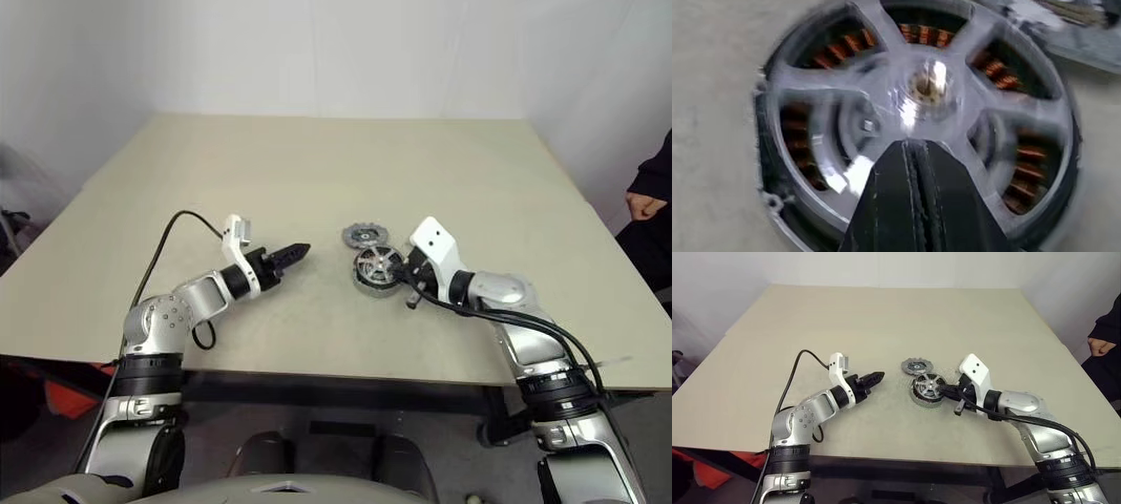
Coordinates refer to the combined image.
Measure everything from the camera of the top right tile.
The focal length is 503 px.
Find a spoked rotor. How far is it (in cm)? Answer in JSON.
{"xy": [922, 91], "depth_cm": 11.6}
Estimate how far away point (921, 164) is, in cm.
8.9
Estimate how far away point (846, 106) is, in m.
0.116
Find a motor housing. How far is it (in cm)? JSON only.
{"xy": [917, 123], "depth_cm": 11.3}
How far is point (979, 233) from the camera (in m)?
0.071
